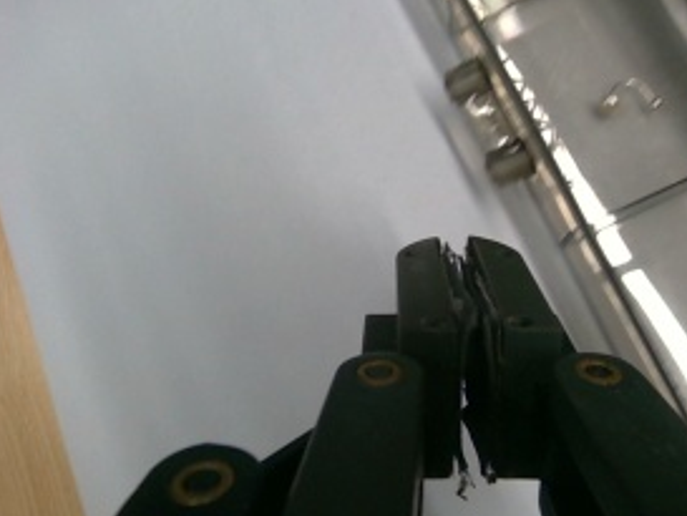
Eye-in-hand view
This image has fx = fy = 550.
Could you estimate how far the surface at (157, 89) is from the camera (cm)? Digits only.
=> 17.8
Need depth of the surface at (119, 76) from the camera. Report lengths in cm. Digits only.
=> 18.1
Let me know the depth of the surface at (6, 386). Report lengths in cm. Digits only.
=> 18.9
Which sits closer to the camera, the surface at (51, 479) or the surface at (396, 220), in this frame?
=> surface at (396, 220)
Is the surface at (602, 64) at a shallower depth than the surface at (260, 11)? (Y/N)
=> Y.
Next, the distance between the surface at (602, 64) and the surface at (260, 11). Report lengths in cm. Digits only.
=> 10.6
